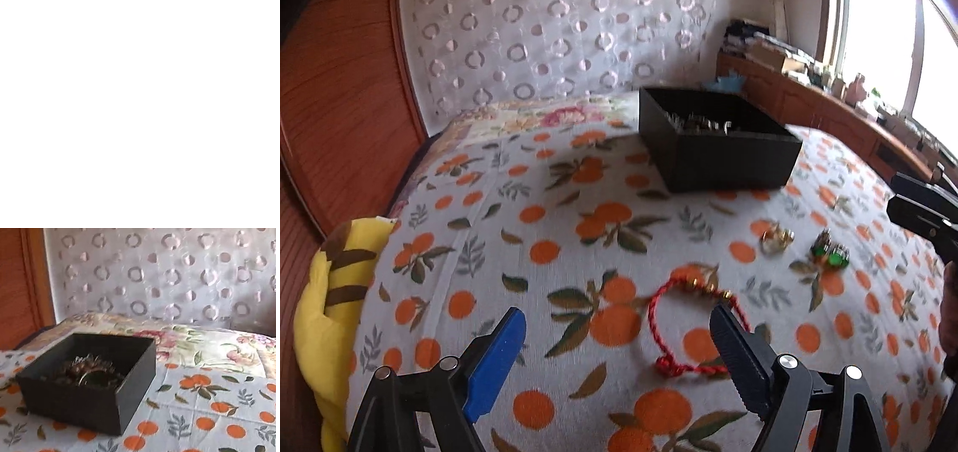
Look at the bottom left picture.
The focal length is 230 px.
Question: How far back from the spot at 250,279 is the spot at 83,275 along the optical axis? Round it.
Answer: around 0.4 m

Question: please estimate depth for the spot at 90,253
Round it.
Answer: around 2.1 m

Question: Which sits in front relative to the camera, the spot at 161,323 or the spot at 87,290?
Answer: the spot at 161,323

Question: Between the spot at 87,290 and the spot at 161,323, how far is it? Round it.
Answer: around 1.1 m

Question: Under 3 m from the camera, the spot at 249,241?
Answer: yes

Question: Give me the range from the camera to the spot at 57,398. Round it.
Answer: around 0.2 m

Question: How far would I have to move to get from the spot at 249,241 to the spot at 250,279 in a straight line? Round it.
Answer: around 0.3 m

